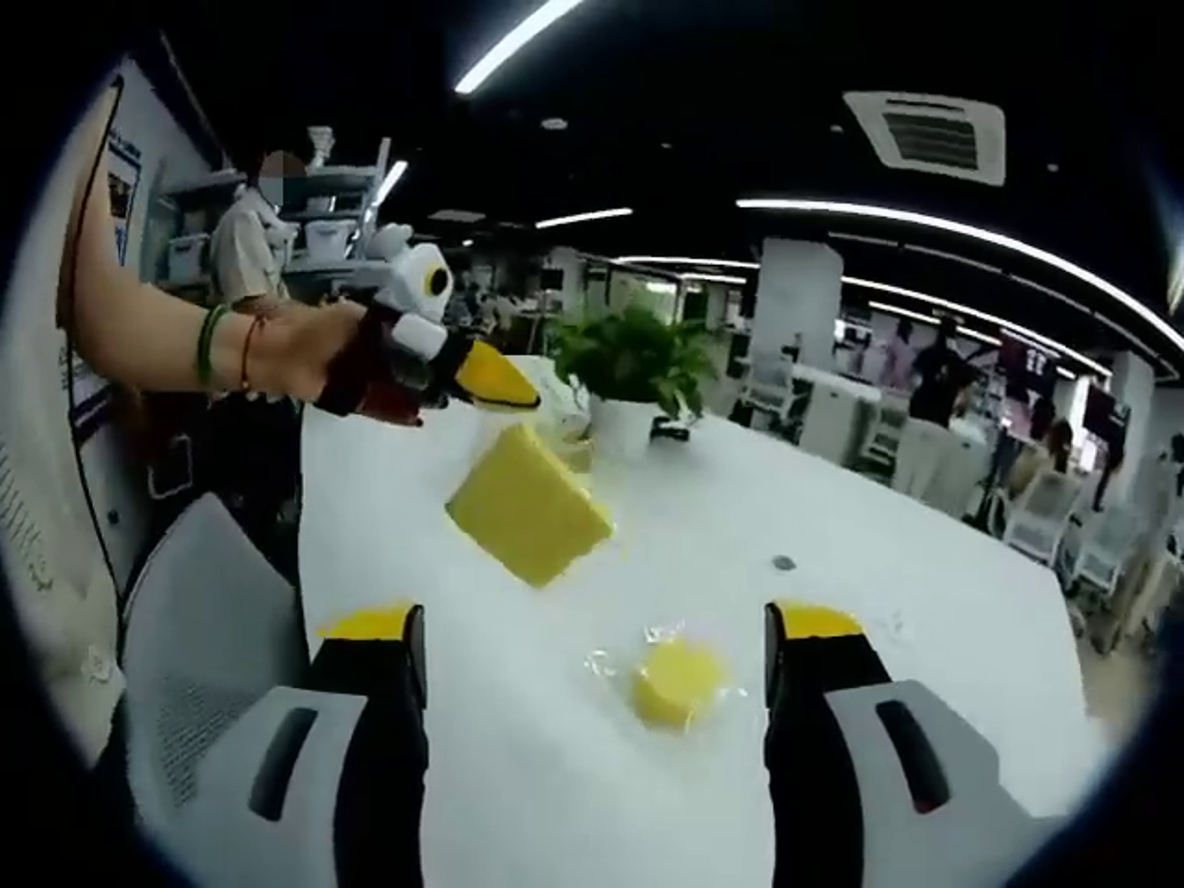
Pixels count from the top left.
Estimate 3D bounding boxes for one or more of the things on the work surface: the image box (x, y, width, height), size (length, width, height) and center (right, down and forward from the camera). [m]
1. yellow round object: [635, 638, 90, 89], [0.072, 0.072, 0.039], [0.078, 0.221, 0.304] m

